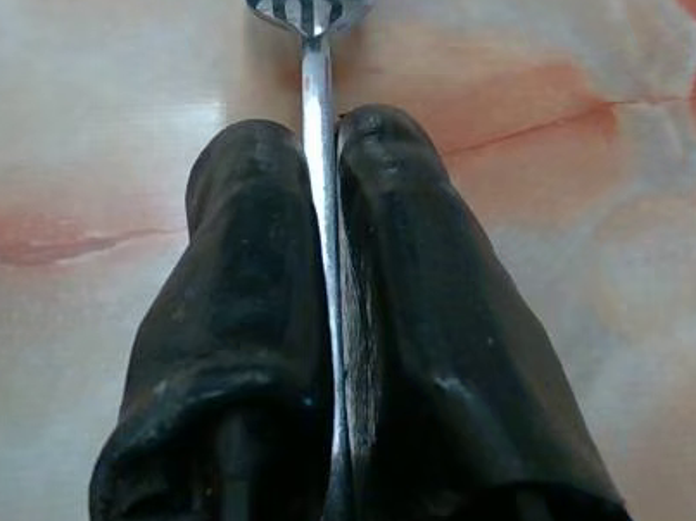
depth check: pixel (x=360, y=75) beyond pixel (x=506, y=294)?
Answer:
yes
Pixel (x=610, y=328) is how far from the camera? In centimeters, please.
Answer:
roughly 12.1 cm
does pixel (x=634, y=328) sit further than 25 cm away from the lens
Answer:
no
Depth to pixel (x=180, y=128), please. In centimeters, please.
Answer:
roughly 12.5 cm
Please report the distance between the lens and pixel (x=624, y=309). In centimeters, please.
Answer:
roughly 12.4 cm
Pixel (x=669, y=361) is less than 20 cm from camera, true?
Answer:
yes
